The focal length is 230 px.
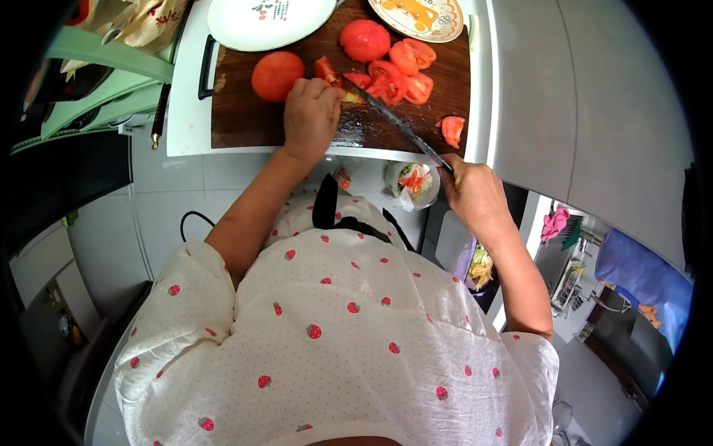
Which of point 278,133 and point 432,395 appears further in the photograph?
point 278,133

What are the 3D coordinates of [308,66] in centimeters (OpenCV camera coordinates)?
(-6.3, -22.2, 27.1)

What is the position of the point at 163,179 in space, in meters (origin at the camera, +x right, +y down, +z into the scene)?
(-1.007, -0.220, 0.892)

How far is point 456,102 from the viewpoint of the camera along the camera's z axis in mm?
341

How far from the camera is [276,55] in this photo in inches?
9.13

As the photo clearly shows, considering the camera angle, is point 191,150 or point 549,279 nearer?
point 191,150

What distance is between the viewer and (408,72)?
0.910ft

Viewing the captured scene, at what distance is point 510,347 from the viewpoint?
7.52 inches

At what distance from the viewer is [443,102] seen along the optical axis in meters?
0.336

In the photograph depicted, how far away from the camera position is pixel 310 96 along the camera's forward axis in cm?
24.7

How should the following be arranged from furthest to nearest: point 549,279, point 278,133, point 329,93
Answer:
point 549,279
point 278,133
point 329,93

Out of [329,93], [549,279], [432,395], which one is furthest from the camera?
[549,279]

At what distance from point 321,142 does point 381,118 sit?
119mm

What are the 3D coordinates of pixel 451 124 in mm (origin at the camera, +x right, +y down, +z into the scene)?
(169, -165, 340)

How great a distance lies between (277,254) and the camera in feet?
0.630

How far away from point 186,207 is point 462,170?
1263 millimetres

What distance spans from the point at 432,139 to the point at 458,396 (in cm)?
36.8

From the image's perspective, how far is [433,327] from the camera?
0.510ft

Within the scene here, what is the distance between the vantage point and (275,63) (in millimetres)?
228

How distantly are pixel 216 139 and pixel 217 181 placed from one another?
878 millimetres

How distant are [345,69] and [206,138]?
0.249m

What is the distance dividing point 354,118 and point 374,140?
49 millimetres

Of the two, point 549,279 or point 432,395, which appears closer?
point 432,395
